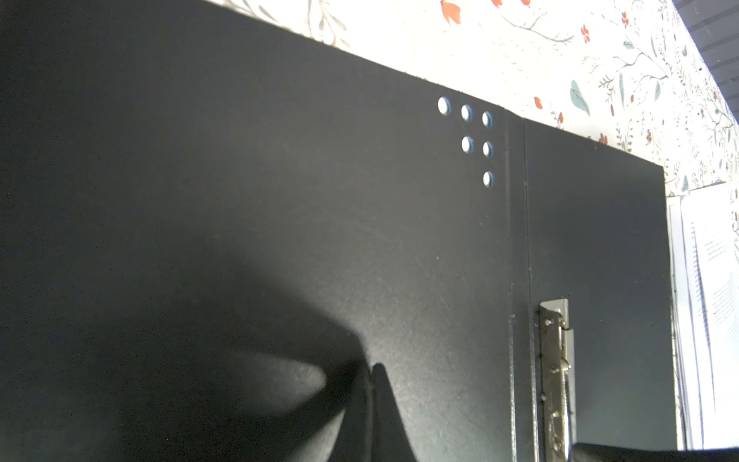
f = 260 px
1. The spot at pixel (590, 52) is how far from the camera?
205 millimeters
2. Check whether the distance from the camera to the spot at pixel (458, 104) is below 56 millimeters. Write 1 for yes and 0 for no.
0
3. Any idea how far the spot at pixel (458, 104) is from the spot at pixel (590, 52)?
168 millimeters
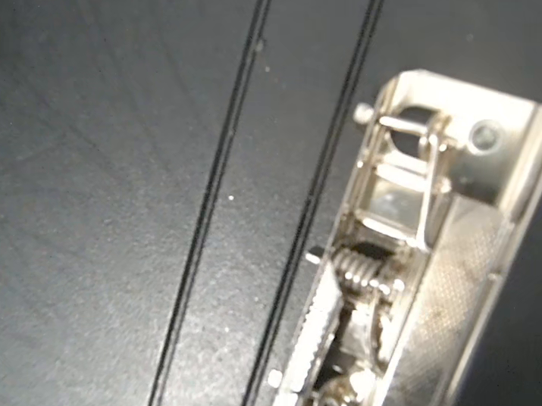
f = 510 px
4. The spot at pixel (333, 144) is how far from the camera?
100 millimeters
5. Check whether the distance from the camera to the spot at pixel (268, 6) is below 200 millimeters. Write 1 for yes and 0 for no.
1
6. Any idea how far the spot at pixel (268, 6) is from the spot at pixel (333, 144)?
28 millimeters
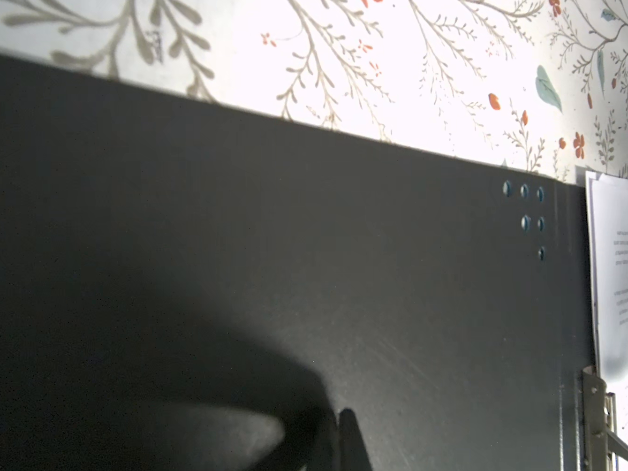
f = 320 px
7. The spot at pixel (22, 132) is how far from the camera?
69 millimeters
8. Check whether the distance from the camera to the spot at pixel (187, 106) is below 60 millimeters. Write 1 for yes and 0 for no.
0
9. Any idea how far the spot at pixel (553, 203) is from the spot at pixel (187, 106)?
187 millimeters
